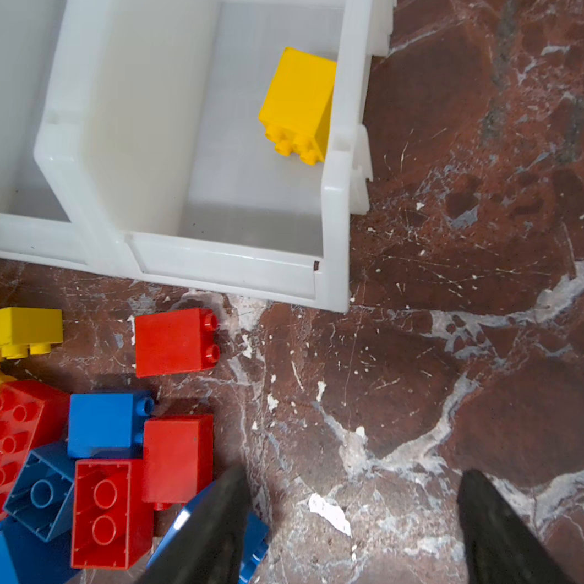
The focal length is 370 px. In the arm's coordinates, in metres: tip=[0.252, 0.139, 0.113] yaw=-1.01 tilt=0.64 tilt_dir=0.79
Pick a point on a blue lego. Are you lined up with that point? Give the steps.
Blue lego: pixel (106, 416)
Where the gripper would land if lowered vertically: (378, 404)
Offset right in the image ~ -0.147 m
Offset up in the image ~ -0.006 m
Image right, in the arm's axes = (cos(yaw), sin(yaw)) = (cos(-1.01), sin(-1.01)) = (0.532, -0.847)
Image up, in the arm's axes = (-sin(yaw), cos(yaw)) = (0.847, 0.532)
Move = offset right * image right + offset up * image up = -0.147 * (0.532, -0.847) + (-0.006) * (0.847, 0.532) = (-0.083, 0.121) m
Target = tip + move = (0.252, 0.139) + (-0.083, 0.121) = (0.169, 0.260) m
Distance to move = sqrt((-0.083)**2 + 0.121**2) = 0.147 m
Lined up (within 0.02 m)? 0.147 >= 0.02, so no
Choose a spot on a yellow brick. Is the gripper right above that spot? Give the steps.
Yellow brick: pixel (297, 107)
Where the gripper would land if lowered vertically: (378, 404)
Offset right in the image ~ -0.034 m
Offset up in the image ~ 0.141 m
Image right, in the arm's axes = (cos(yaw), sin(yaw)) = (cos(-1.01), sin(-1.01)) = (0.532, -0.847)
Image up, in the arm's axes = (-sin(yaw), cos(yaw)) = (0.847, 0.532)
Move = offset right * image right + offset up * image up = -0.034 * (0.532, -0.847) + 0.141 * (0.847, 0.532) = (0.101, 0.104) m
Target = tip + move = (0.252, 0.139) + (0.101, 0.104) = (0.353, 0.243) m
Distance to move = sqrt(0.101**2 + 0.104**2) = 0.145 m
Lined up (within 0.02 m)? 0.145 >= 0.02, so no
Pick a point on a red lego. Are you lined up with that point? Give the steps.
Red lego: pixel (176, 347)
Where the gripper would land if lowered vertically: (378, 404)
Offset right in the image ~ -0.107 m
Offset up in the image ~ 0.029 m
Image right, in the arm's axes = (cos(yaw), sin(yaw)) = (cos(-1.01), sin(-1.01)) = (0.532, -0.847)
Image up, in the arm's axes = (-sin(yaw), cos(yaw)) = (0.847, 0.532)
Move = offset right * image right + offset up * image up = -0.107 * (0.532, -0.847) + 0.029 * (0.847, 0.532) = (-0.032, 0.106) m
Target = tip + move = (0.252, 0.139) + (-0.032, 0.106) = (0.220, 0.245) m
Distance to move = sqrt((-0.032)**2 + 0.106**2) = 0.111 m
Lined up (within 0.02 m)? 0.111 >= 0.02, so no
